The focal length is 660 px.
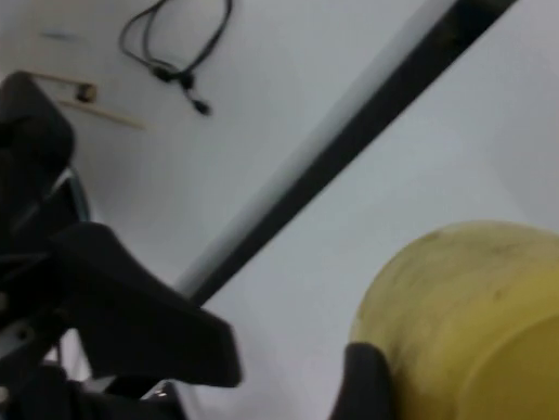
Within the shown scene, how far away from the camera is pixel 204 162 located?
637 millimetres

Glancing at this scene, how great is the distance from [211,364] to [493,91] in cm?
42.6

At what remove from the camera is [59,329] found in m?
0.243

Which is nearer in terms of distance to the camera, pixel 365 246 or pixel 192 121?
pixel 365 246

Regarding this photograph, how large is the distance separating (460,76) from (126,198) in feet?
1.136

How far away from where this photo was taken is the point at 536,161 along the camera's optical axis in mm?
501

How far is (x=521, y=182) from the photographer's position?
0.501 metres

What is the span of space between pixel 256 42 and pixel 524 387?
574mm

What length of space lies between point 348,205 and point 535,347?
49.4 centimetres

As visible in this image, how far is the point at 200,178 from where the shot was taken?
63.6 cm

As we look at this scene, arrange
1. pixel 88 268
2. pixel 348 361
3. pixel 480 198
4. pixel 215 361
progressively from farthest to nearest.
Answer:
pixel 480 198
pixel 88 268
pixel 215 361
pixel 348 361

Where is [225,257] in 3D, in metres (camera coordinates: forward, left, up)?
(0.649, 0.053, -0.047)

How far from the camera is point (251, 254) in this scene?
63.5 cm

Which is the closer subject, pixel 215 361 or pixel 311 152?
pixel 215 361

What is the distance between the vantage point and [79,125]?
73.1cm

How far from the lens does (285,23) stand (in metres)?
0.624

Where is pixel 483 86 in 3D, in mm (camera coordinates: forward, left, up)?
(552, -172, 104)

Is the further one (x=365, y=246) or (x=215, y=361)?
(x=365, y=246)

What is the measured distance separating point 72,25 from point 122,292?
64.1 centimetres

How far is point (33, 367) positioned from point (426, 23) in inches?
18.79

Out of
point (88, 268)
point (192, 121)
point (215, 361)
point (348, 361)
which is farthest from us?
point (192, 121)

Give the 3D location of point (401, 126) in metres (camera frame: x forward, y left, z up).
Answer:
(0.586, -0.109, 0.075)

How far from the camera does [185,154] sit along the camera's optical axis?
0.649 m
